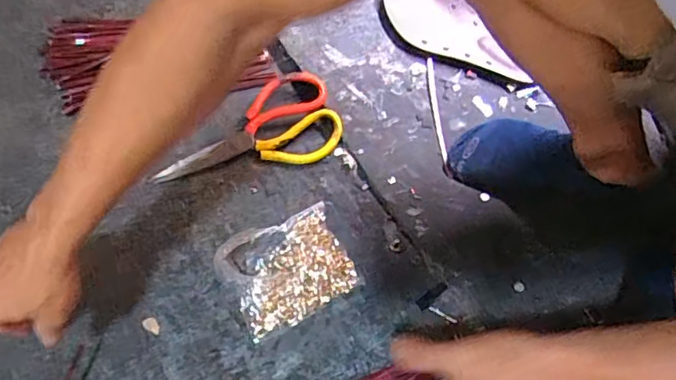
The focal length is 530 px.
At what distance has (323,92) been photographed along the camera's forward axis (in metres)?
0.689

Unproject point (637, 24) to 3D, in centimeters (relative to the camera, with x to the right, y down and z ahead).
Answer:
(20.9, -11.6, 37.3)

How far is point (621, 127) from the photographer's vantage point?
0.503 m

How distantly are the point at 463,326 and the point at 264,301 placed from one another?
0.233 m

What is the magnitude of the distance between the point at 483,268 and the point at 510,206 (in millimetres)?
86

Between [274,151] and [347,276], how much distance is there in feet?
0.599

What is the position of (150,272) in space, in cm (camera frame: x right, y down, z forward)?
(-22.1, 9.7, 63.0)

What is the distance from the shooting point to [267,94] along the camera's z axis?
26.66 inches

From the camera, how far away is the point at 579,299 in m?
0.619

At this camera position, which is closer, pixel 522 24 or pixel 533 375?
pixel 533 375

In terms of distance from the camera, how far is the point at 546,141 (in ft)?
2.158

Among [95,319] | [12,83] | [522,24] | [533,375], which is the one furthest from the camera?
[12,83]

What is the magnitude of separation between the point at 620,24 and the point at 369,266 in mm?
371

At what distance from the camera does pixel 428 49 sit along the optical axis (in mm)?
729

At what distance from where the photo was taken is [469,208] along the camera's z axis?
666mm

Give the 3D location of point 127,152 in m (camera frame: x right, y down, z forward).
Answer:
(-0.145, -0.026, 0.369)

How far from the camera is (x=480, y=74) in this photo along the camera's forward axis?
72.6 cm

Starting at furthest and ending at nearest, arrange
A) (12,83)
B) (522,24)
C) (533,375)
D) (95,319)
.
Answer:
(12,83) > (95,319) > (522,24) > (533,375)

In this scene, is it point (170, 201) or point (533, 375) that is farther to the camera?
point (170, 201)

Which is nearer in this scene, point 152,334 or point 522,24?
point 522,24

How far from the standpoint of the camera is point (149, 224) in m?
0.651

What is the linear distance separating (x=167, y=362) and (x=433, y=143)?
0.416 metres

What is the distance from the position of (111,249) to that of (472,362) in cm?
44.8
